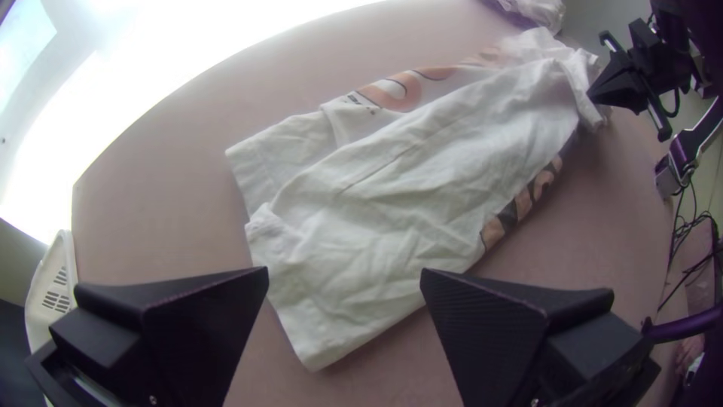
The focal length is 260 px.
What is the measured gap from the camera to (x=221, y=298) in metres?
0.070

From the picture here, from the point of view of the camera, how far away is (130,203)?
0.246m

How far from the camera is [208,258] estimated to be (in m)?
0.214

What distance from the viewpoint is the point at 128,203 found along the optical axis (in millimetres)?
247

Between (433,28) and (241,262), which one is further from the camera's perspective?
(433,28)

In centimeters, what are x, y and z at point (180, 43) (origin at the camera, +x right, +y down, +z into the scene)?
(-31.8, -32.4, 35.7)

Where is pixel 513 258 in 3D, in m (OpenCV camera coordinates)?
(0.154, 0.045, 0.197)

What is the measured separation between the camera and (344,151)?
0.204 m

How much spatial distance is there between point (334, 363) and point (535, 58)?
1.377ft

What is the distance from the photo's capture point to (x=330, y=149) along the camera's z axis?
0.218 meters

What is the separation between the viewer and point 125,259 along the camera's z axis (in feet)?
0.714

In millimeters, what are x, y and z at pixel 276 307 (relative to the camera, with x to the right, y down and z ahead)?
(-47, 69, 169)

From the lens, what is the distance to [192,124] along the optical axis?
0.939 ft

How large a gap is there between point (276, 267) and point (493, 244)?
17.2 centimetres

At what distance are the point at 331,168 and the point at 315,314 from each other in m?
0.109

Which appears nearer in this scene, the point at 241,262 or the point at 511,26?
the point at 241,262

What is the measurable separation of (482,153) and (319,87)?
202mm

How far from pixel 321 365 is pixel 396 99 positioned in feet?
0.795

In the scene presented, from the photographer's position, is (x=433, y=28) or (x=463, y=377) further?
(x=433, y=28)

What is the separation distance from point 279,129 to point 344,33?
0.242m

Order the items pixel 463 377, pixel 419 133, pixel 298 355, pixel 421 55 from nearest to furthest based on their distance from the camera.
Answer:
1. pixel 463 377
2. pixel 298 355
3. pixel 419 133
4. pixel 421 55

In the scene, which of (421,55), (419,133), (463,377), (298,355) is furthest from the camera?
(421,55)

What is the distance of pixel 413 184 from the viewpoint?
0.613ft
